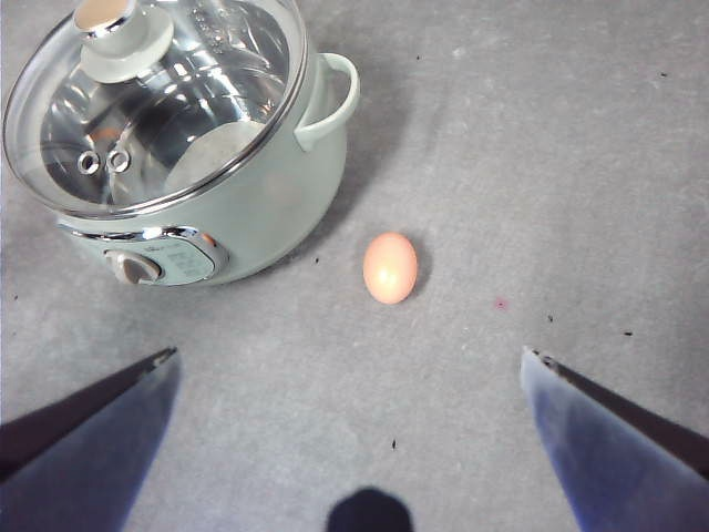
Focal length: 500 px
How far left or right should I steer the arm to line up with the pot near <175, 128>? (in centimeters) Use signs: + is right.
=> -17.2
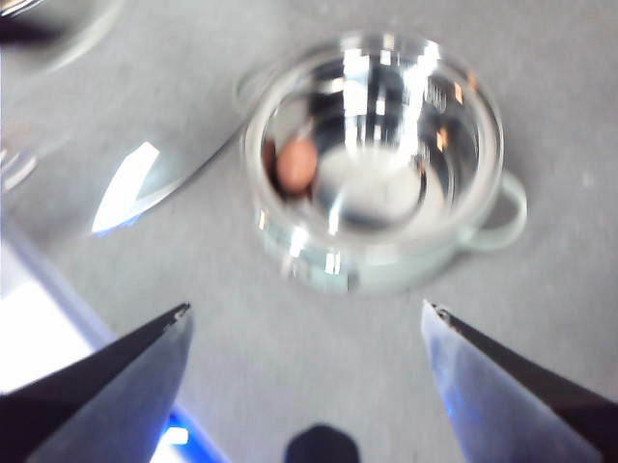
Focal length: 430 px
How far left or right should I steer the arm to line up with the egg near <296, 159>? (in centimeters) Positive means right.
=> -1.9
